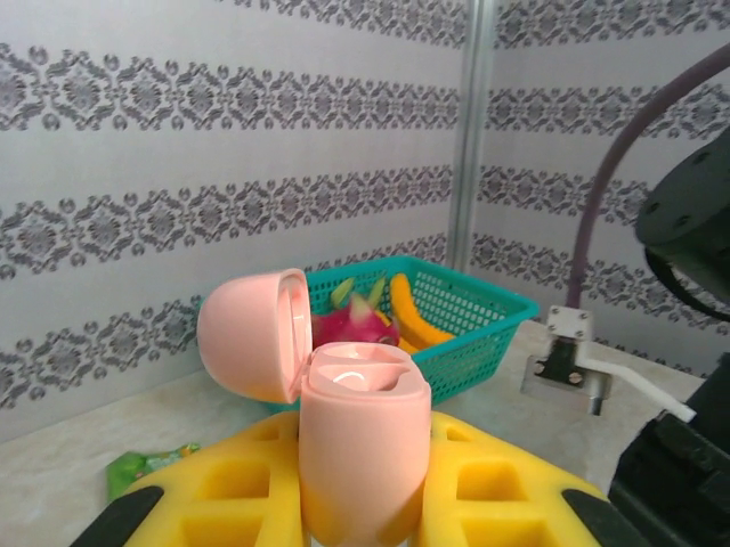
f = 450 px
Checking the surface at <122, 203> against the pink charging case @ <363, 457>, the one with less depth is the pink charging case @ <363, 457>.
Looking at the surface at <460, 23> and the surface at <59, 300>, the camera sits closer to the surface at <59, 300>.
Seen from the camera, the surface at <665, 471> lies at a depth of 0.192 m.
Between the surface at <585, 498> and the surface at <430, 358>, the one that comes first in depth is the surface at <585, 498>.
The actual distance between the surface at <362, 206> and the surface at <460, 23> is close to 0.374 m.
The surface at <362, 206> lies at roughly 0.722 m from the camera.
